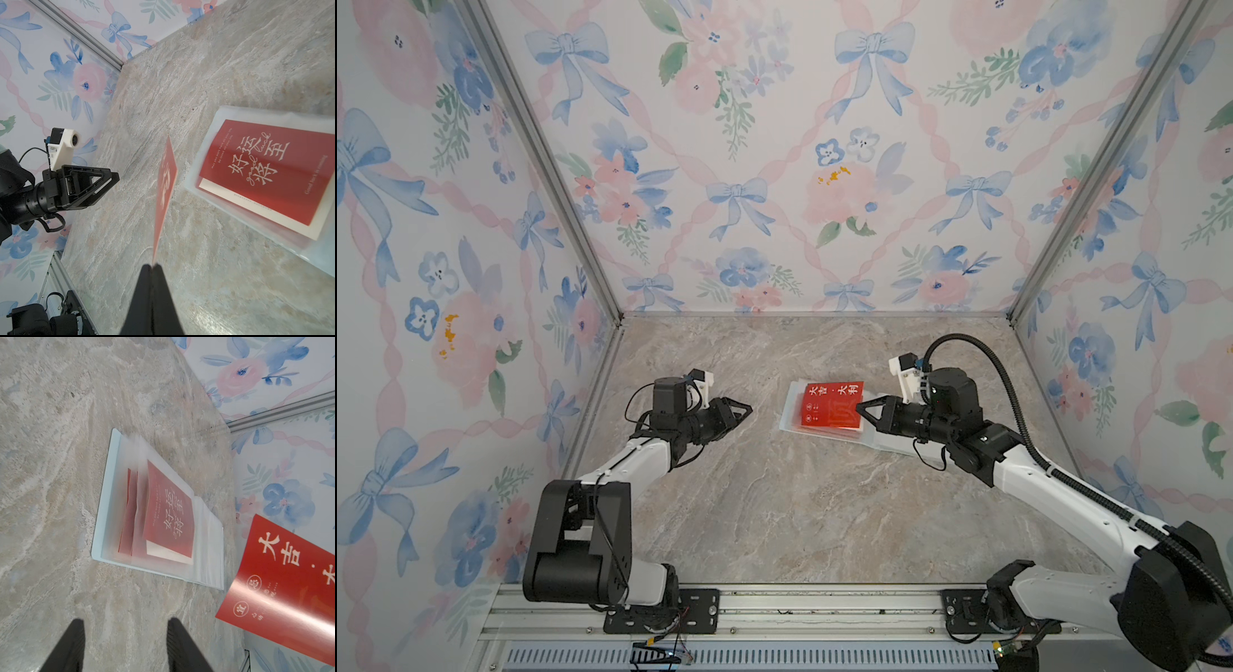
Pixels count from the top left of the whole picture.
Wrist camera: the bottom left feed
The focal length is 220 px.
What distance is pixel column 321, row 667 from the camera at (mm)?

About 712 millimetres.

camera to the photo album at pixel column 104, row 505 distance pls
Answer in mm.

About 229 millimetres.

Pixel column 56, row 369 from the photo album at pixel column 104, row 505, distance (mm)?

About 129 millimetres.

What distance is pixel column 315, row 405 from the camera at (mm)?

About 769 millimetres.

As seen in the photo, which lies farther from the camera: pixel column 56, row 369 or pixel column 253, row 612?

Pixel column 253, row 612.

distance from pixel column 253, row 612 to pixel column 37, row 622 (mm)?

About 184 millimetres.

